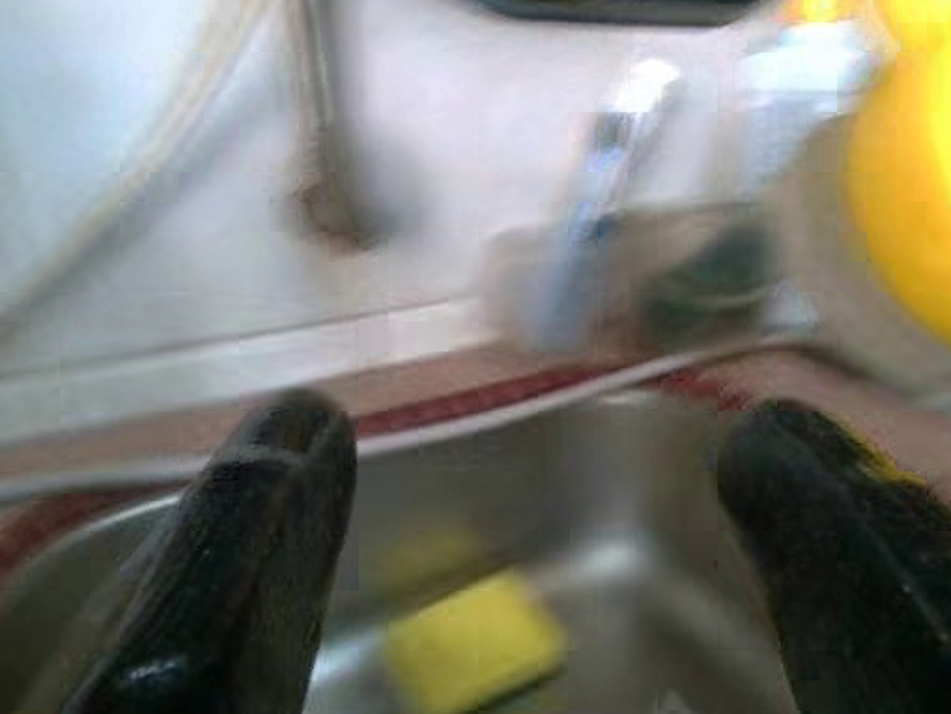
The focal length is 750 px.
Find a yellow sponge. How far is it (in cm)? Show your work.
Position in the image: (475, 647)
Edges: (398, 685), (543, 612)
Size in pixels = sqrt((543 - 398)^2 + (685 - 612)^2) = 162 px
Real size: about 10.0 cm
Depth = focal length * real size / size in pixels = 750 * 10.0 / 162 = 46.3 cm
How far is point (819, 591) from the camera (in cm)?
7.8
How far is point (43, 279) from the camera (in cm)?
39.7
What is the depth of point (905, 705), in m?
0.063
